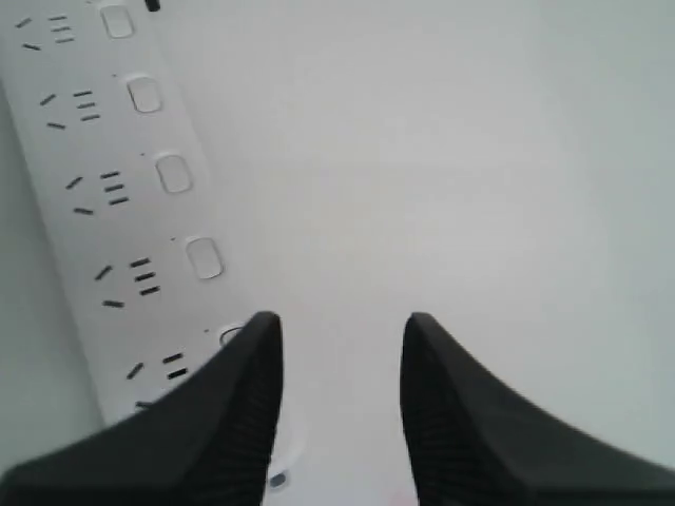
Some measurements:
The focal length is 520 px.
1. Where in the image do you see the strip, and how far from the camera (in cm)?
95,191, 22.7 centimetres
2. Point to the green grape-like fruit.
I don't see any green grape-like fruit in this image.
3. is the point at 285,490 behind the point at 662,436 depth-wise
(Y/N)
N.
